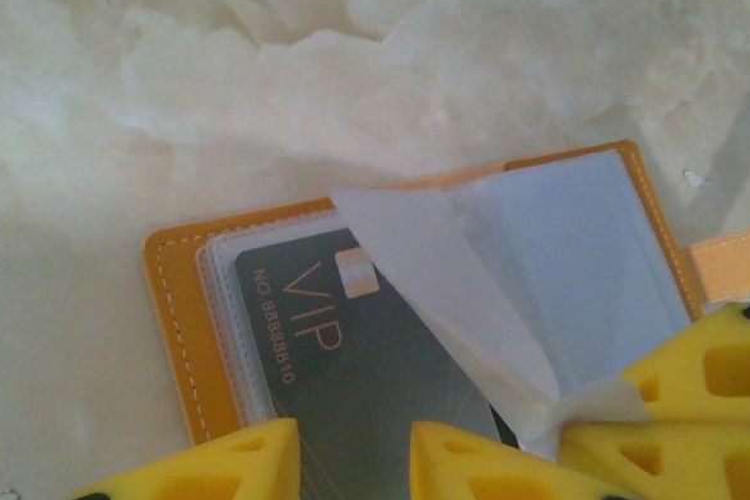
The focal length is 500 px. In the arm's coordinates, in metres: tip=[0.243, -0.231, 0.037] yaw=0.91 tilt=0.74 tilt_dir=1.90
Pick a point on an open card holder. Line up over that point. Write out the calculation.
Open card holder: at (175, 322)
Spot straight below the gripper: (307, 424)
Error right in the picture ≈ -0.031 m
Error up in the picture ≈ 0.023 m
Picture right, in the arm's axes = (cos(yaw), sin(yaw)) = (cos(0.91), sin(0.91)) = (0.614, 0.790)
Picture up, in the arm's axes = (-sin(yaw), cos(yaw)) = (-0.790, 0.614)
Move = error right · picture right + error up · picture up = -0.031 · (0.614, 0.790) + 0.023 · (-0.790, 0.614) = (-0.037, -0.010) m
Goal = tip + move = (0.243, -0.231) + (-0.037, -0.010) = (0.206, -0.241) m
Distance to move = √((-0.037)² + (-0.010)²) = 0.038 m
Lined up before moving (within 0.02 m)? 0.038 ≥ 0.02, so no
